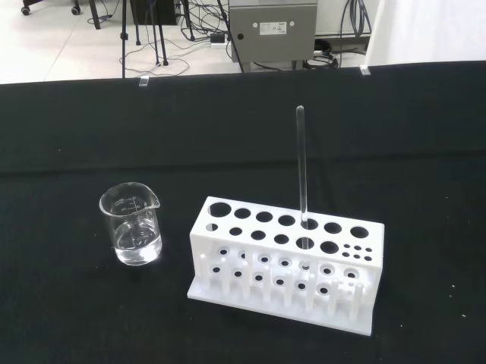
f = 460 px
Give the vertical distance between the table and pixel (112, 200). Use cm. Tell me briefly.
Relative to the table, the height of pixel (112, 200) is 7.9 cm.
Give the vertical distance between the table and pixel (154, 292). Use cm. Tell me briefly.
Pixel (154, 292) is 0.0 cm above the table.
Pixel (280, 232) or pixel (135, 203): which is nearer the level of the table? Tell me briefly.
The one that's lower is pixel (135, 203).
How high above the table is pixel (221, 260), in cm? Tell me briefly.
Measured up from the table, pixel (221, 260) is at 5.1 cm.
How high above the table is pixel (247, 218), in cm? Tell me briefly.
Pixel (247, 218) is 8.8 cm above the table.
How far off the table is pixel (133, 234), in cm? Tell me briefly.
Relative to the table, the height of pixel (133, 234) is 5.5 cm.
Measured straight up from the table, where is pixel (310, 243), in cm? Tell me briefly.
Measured up from the table, pixel (310, 243) is at 7.6 cm.
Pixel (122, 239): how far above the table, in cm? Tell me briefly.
Relative to the table, the height of pixel (122, 239) is 4.8 cm.
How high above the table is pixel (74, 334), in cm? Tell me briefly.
Pixel (74, 334) is 0.0 cm above the table.
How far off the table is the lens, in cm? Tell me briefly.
The camera is 50.0 cm above the table.
